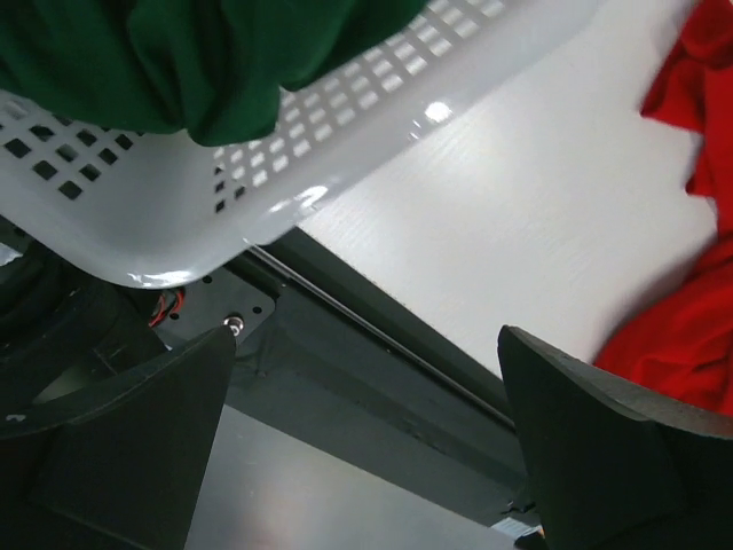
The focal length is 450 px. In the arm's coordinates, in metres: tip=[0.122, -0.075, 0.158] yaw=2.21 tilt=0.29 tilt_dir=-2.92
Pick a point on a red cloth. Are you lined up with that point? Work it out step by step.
Red cloth: at (676, 350)
Going straight down, the gripper lands at: (338, 169)
Offset right in the picture ≈ 0.249 m
Offset up in the picture ≈ -0.141 m
Picture right, in the arm's axes = (cos(yaw), sin(yaw)) = (cos(2.21), sin(2.21)) = (-0.597, 0.803)
Picture up, in the arm's axes = (-sin(yaw), cos(yaw)) = (-0.803, -0.597)
Move = offset right * picture right + offset up * picture up = 0.249 * (-0.597, 0.803) + (-0.141) * (-0.803, -0.597) = (-0.035, 0.284) m
Target = tip + move = (0.122, -0.075) + (-0.035, 0.284) = (0.087, 0.209) m
Distance to move = sqrt((-0.035)^2 + 0.284^2) = 0.286 m
Lined up (within 0.02 m)? 0.286 >= 0.02, so no
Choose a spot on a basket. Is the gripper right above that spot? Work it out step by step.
Basket: at (146, 211)
Going straight down, the gripper lands at: (338, 169)
Offset right in the picture ≈ -0.085 m
Offset up in the picture ≈ 0.016 m, after correcting for the viewing angle (in raw pixels, the point is below the landing spot)
Picture right, in the arm's axes = (cos(yaw), sin(yaw)) = (cos(2.21), sin(2.21)) = (-0.597, 0.803)
Picture up, in the arm's axes = (-sin(yaw), cos(yaw)) = (-0.803, -0.597)
Move = offset right * picture right + offset up * picture up = -0.085 * (-0.597, 0.803) + 0.016 * (-0.803, -0.597) = (0.038, -0.078) m
Target = tip + move = (0.122, -0.075) + (0.038, -0.078) = (0.160, -0.153) m
Distance to move = sqrt(0.038^2 + (-0.078)^2) = 0.087 m
Lined up (within 0.02 m)? 0.087 >= 0.02, so no
